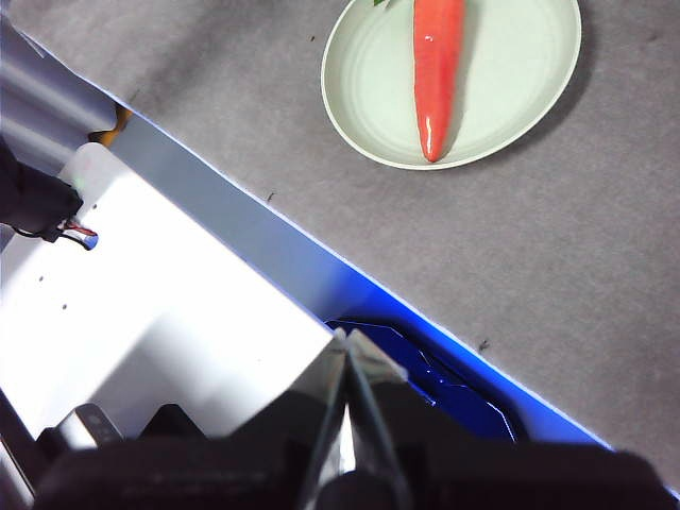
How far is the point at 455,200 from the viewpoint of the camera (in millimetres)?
363

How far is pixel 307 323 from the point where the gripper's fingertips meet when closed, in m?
0.25

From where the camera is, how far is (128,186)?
486mm

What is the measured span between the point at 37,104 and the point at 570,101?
146.5 cm

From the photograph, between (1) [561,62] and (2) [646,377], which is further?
(1) [561,62]

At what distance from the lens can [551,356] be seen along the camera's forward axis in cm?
31.3

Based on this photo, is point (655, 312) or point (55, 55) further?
point (55, 55)

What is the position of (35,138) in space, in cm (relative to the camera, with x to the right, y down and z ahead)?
(-87.7, -32.2, 134.8)

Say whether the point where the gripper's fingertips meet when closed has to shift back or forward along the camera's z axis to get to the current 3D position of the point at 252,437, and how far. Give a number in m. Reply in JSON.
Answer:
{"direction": "back", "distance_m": 0.056}

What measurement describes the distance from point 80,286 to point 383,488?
47.7 centimetres

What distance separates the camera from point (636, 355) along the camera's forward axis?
29.7 centimetres

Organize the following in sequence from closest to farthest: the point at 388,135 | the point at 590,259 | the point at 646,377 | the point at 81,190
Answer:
the point at 646,377 < the point at 590,259 < the point at 388,135 < the point at 81,190

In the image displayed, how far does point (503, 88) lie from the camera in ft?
1.21

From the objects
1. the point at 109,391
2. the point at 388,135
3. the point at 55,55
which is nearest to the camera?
the point at 388,135

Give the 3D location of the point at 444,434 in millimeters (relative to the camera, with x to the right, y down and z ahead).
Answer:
(16, 31, 81)

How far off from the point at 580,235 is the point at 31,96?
1.49m

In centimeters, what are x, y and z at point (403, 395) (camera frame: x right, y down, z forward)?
(1.1, 2.8, 9.6)

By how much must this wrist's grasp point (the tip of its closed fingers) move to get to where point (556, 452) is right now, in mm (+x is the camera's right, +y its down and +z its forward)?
(25, -2, -76)

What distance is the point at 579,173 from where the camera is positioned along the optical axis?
336mm

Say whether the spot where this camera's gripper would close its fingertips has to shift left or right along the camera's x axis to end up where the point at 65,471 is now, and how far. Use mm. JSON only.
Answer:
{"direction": "left", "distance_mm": 31}

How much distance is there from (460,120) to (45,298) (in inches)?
17.23

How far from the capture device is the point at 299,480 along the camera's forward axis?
0.219ft

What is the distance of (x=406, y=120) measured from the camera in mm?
392

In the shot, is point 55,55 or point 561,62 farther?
point 55,55

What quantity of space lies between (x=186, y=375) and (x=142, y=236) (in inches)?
5.73

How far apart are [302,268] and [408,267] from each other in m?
0.91

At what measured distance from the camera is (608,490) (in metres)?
0.05
